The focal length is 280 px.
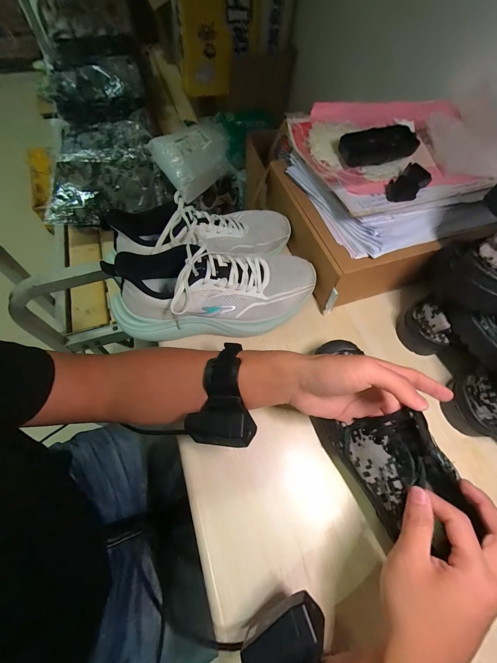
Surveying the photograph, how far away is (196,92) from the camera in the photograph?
40.87 inches

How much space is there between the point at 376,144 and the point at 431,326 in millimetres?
286

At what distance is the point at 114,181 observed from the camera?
0.939 m

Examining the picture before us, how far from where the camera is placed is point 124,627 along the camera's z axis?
39.1 centimetres

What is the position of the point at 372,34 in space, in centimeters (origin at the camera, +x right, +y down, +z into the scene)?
(42.7, -102.4, 94.9)

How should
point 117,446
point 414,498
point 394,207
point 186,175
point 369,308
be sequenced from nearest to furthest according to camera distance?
point 414,498 < point 394,207 < point 369,308 < point 117,446 < point 186,175

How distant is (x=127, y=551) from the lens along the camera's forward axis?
0.446 m

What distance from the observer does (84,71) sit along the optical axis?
1.159 m

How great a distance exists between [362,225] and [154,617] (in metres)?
0.632

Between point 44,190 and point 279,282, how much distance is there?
5.696 ft

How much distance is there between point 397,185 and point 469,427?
1.081ft

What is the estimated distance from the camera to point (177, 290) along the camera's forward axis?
319mm

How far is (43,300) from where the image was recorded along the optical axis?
2.520 feet

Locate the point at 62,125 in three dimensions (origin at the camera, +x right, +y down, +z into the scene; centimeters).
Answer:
(-86.8, -95.8, 128.1)

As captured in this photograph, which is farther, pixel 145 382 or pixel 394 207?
pixel 394 207

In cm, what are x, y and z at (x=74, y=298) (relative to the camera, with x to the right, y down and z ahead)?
(-49.2, -9.4, 77.9)

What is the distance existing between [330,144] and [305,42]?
85.6cm

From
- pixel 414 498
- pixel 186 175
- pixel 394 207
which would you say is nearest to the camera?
pixel 414 498

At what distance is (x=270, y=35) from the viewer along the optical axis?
922 millimetres

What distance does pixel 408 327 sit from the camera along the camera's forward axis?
15.24 inches

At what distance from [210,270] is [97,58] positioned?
5.472 feet

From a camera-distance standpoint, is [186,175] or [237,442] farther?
[186,175]
